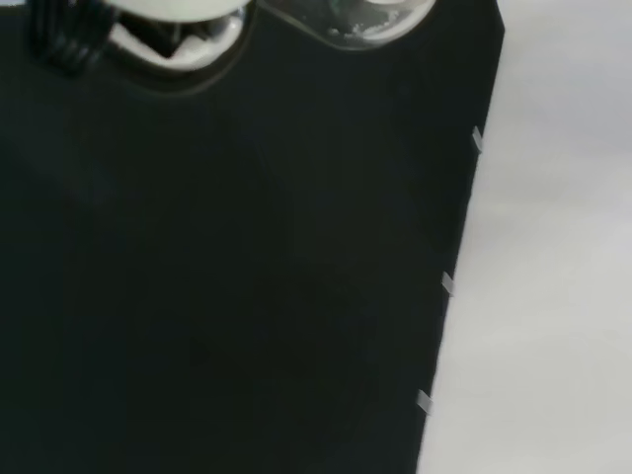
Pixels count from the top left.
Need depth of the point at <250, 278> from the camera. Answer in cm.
47.7 cm.
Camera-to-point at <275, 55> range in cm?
50.2 cm.
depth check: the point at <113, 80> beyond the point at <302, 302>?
No.
